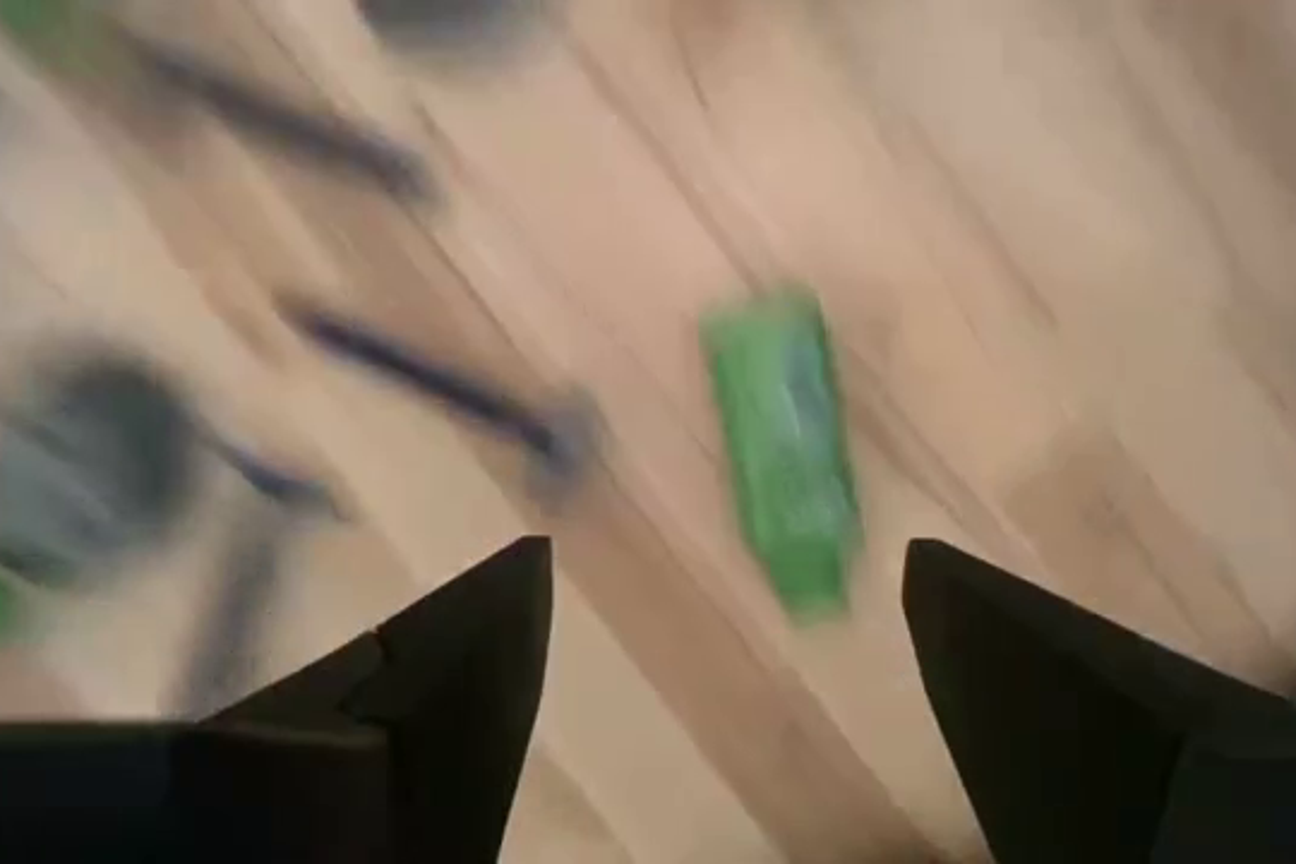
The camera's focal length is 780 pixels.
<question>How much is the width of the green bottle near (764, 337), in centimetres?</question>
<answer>Around 3.6 cm, I'd say.</answer>
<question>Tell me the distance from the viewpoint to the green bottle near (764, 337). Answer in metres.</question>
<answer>Somewhere near 0.252 m.</answer>
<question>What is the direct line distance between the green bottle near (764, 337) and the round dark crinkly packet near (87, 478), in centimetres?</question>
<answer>Roughly 24.7 cm.</answer>
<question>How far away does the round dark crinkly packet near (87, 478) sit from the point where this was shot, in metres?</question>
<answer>The camera is 0.278 m from the round dark crinkly packet near (87, 478).</answer>
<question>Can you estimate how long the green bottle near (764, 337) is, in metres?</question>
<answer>It's about 0.109 m long.</answer>
